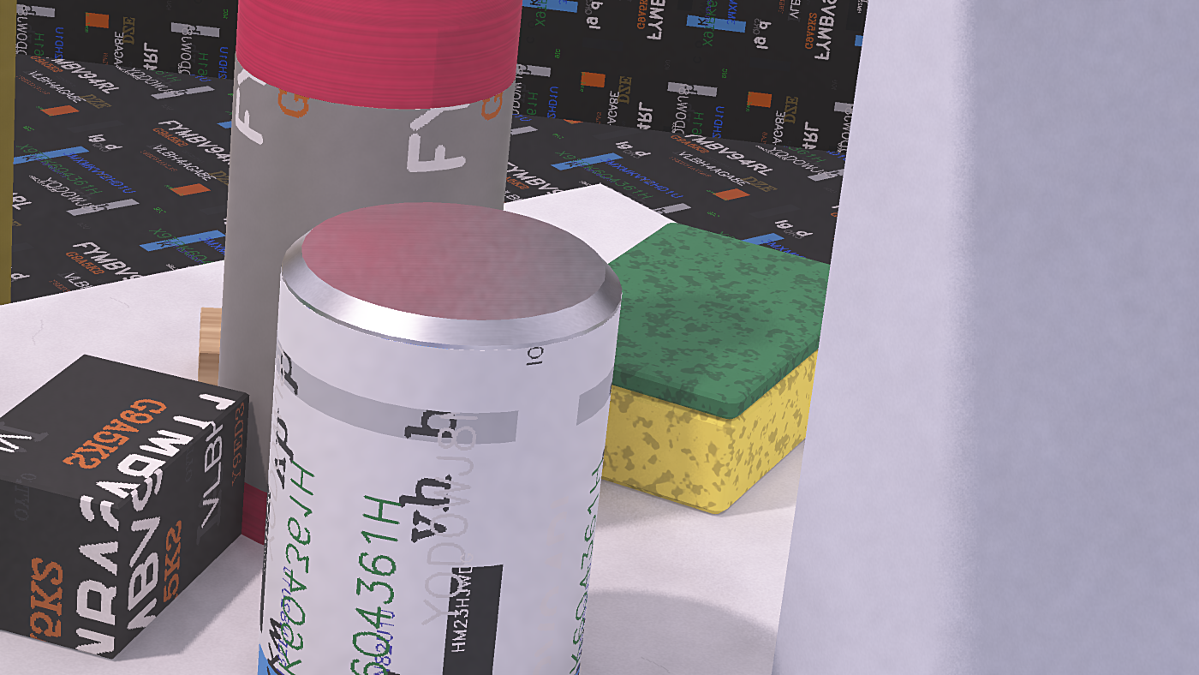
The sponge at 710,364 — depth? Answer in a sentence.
The distance between the lens and the sponge at 710,364 is 76.8 cm.
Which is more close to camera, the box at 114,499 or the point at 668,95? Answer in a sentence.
Looking at the box at 114,499 and the point at 668,95, the camera sits closer to the box at 114,499.
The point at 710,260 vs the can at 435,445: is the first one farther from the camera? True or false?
True
